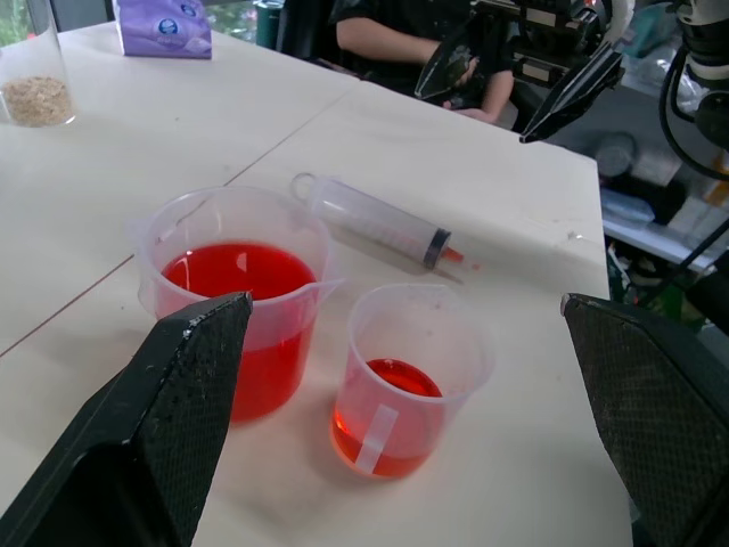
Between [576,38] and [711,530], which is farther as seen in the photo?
[576,38]

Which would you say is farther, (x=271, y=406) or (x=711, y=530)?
(x=271, y=406)

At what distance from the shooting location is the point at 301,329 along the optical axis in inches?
9.47

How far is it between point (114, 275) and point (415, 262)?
23.7 cm

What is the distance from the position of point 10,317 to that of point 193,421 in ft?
0.933

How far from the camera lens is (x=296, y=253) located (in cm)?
26.9

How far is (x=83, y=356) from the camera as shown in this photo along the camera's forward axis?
0.265 meters

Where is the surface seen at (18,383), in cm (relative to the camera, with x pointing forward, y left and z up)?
(24.2, 18.9, -5.9)

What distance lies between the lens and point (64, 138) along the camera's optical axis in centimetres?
44.3

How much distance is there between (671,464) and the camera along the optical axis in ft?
0.216

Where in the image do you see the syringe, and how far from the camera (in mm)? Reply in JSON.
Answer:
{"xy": [376, 220], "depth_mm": 405}

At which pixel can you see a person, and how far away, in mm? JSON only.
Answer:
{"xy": [410, 39], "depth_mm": 1050}

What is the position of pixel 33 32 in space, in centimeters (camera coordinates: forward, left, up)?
(39.7, 29.6, 21.7)

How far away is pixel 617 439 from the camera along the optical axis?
7.9 cm

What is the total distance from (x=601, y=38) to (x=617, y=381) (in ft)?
0.928

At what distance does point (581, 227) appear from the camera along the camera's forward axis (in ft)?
1.675

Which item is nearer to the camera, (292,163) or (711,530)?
(711,530)

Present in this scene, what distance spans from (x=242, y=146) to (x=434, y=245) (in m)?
0.251

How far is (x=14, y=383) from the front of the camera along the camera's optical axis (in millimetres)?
242
